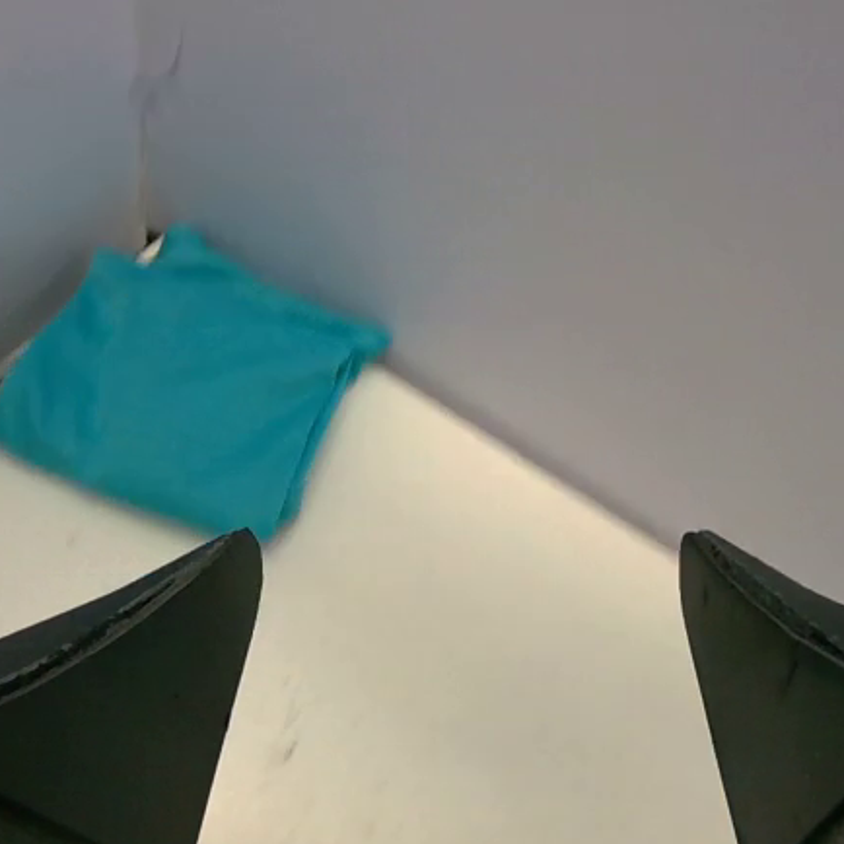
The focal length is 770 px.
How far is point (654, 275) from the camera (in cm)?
44.8
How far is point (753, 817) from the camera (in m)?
0.108
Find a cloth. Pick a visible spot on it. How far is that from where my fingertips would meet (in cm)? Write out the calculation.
Where the fingertips would meet: at (472, 546), depth ≈ 14.9 cm
Cloth: at (183, 386), depth ≈ 50.4 cm
Forward = object depth − fingertip depth = 50.4 − 14.9 = 35.5 cm
Right of the fingertips ≈ -20.3 cm
Down from the fingertips ≈ -6.5 cm
Straight-line distance = √(forward² + right² + down²) = √(35.5² + (-20.3)² + (-6.5)²) = 41.4 cm
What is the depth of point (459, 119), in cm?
42.7
